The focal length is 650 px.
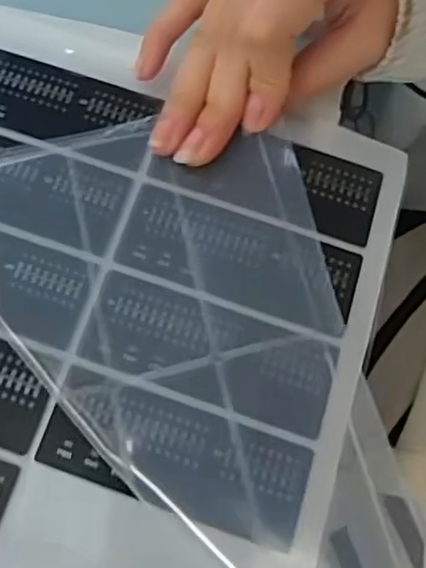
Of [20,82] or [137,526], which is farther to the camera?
[20,82]

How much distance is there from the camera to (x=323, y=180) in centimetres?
27.1

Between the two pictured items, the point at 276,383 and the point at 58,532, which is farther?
the point at 276,383

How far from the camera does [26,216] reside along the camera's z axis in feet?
0.83

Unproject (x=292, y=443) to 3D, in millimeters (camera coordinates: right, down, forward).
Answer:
(28, 57, 244)

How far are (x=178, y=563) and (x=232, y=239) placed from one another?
11.8 centimetres

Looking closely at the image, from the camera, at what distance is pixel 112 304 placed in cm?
24.9

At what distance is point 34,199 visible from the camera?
10.05 inches

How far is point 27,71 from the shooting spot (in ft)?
0.88

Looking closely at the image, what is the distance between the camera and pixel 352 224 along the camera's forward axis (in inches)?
10.51

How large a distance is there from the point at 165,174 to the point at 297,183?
54mm

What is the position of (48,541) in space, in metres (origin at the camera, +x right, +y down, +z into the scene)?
(-0.056, 0.086, 0.224)

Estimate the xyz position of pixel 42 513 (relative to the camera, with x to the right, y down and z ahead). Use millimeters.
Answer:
(-59, 77, 226)

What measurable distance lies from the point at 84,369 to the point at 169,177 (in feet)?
0.28

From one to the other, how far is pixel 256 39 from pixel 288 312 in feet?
0.34

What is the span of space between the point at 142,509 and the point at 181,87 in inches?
6.21

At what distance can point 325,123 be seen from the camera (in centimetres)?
27.9

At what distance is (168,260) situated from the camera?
0.26 meters

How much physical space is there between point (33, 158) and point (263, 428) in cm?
13.9

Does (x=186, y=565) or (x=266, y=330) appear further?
(x=266, y=330)

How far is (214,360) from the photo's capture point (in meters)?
0.23
